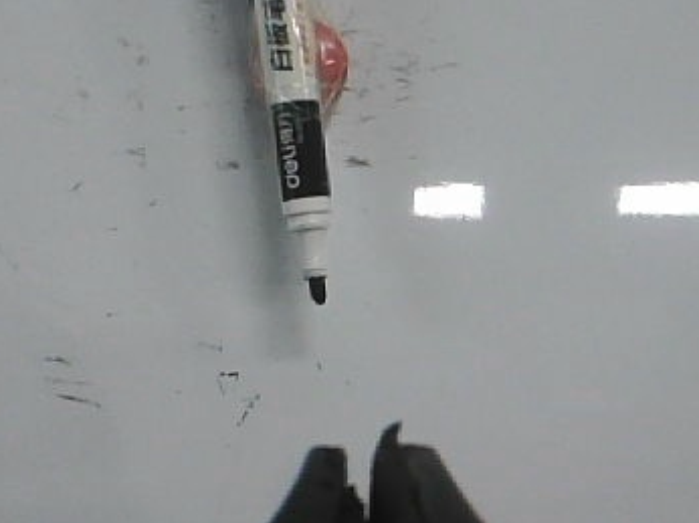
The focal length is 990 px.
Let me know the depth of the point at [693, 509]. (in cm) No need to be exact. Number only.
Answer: 31
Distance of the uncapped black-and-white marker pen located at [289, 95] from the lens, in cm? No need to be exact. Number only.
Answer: 28
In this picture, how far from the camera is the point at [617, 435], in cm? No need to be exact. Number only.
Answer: 31
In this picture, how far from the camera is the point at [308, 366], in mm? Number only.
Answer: 308
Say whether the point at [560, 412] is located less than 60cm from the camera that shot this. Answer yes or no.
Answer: yes
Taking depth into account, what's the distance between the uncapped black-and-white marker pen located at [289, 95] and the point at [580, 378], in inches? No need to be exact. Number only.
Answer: 5
